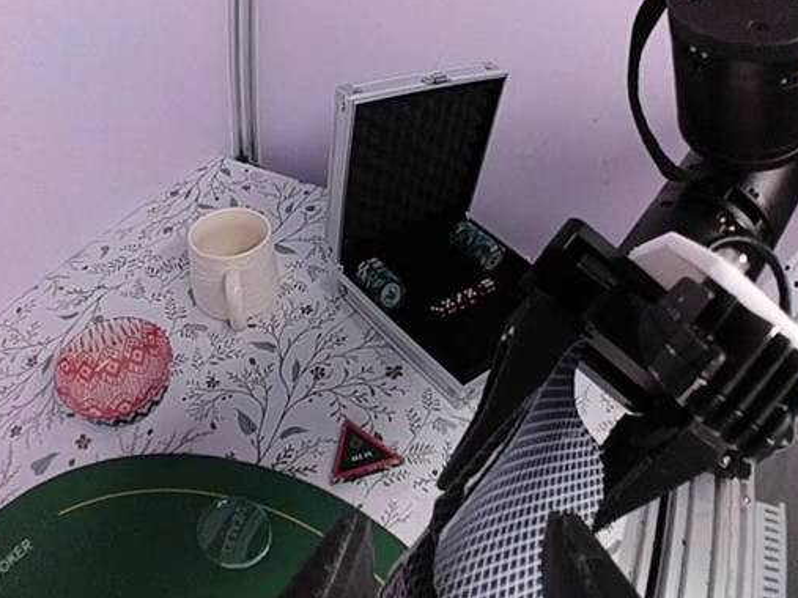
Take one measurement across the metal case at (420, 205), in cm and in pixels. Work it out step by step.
Real size ~ 30.8 cm
Edge pixels: (406, 75), (442, 391)
Apparent size = sqrt((442 - 406)**2 + (391 - 75)**2) = 318 px
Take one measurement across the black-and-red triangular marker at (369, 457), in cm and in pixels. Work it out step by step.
Real size ~ 5.2 cm
Edge pixels: (336, 450), (395, 464)
Apparent size = sqrt((395 - 336)**2 + (464 - 450)**2) = 61 px
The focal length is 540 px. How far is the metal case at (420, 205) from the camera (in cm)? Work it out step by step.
Distance = focal length * real size / apparent size = 540 * 30.8 / 318 = 52.3 cm
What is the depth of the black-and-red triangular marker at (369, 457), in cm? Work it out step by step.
Distance = focal length * real size / apparent size = 540 * 5.2 / 61 = 46.0 cm
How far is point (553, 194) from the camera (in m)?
0.724
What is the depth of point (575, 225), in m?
0.179
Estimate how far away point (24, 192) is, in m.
0.471
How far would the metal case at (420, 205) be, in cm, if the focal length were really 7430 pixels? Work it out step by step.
Distance = focal length * real size / apparent size = 7430 * 30.8 / 318 = 719.6 cm
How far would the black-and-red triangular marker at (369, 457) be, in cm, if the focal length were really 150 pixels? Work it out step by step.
Distance = focal length * real size / apparent size = 150 * 5.2 / 61 = 12.8 cm
